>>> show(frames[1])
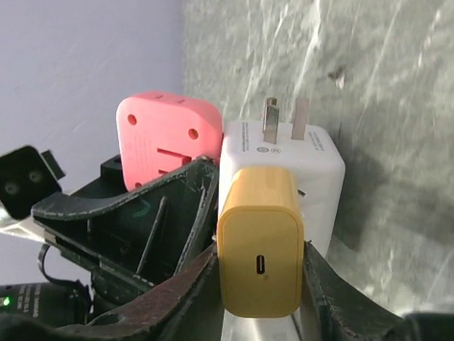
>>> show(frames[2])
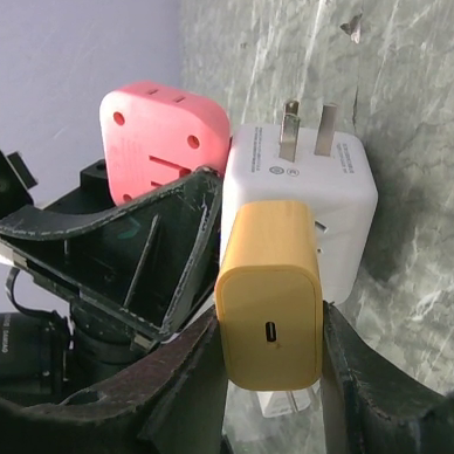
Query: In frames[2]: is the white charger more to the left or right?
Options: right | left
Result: right
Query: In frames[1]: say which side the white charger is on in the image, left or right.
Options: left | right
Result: right
